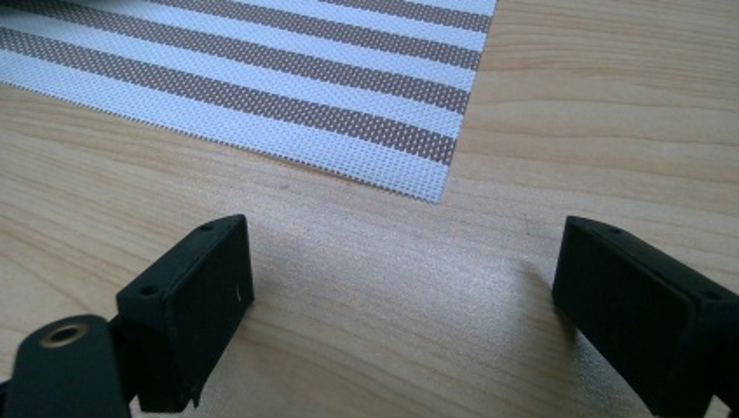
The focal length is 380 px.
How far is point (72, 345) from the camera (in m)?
0.051
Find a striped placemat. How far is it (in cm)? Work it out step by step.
Pixel: (325, 82)
Opposite edges: (72, 101), (466, 101)
Size in the image = 466 - 72 = 394 px
True size ≈ 14.2 cm
Depth = focal length * true size / size in the image = 380 * 14.2 / 394 = 13.7 cm
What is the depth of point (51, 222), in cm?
11.2
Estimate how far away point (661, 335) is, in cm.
6.0
